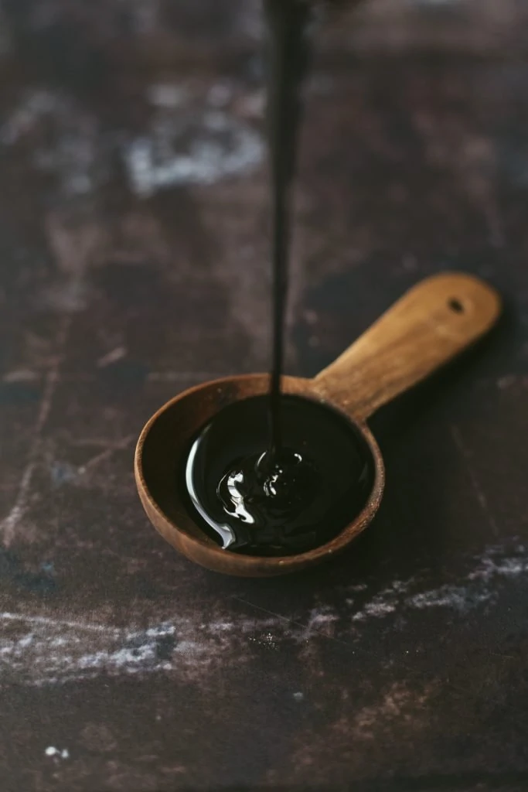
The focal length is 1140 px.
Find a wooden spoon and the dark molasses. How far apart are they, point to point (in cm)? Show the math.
Wooden spoon: at (337, 387), depth ≈ 25.2 cm
Dark molasses: at (281, 486), depth ≈ 23.7 cm
Difference in the image plane ≈ 2.4 cm
Depth difference = 25.2 - 23.7 = 1.5 cm
Total distance = √(difference in the image plane² + depth difference²) = √(2.4² + 1.5²) = 2.8 cm
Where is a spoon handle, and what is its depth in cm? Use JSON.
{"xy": [410, 342], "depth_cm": 26.7}
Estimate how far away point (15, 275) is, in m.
0.299
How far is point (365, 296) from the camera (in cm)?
29.7
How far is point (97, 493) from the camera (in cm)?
25.3
